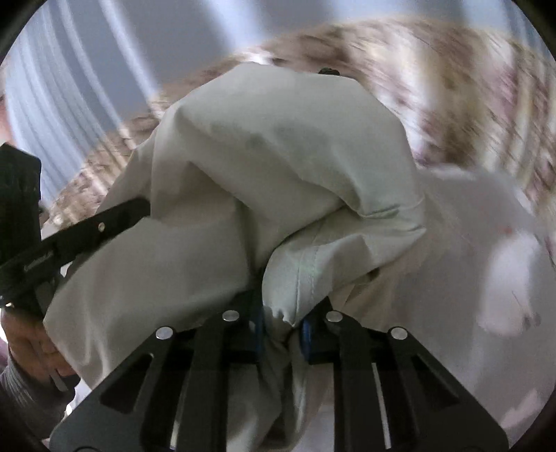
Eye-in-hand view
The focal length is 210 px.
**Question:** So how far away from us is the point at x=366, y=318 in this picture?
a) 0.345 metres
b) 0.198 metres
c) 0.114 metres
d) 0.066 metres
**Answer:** c)

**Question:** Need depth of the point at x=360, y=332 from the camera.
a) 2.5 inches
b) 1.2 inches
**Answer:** a)

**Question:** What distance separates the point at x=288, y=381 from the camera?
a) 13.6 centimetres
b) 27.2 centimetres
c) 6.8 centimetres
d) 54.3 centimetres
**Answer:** c)

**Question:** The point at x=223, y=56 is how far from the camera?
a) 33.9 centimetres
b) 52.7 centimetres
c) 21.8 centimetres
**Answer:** a)

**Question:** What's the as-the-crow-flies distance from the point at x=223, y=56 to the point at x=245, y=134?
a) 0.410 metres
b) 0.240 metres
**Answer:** a)

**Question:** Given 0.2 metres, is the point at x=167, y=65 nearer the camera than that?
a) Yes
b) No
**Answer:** b)

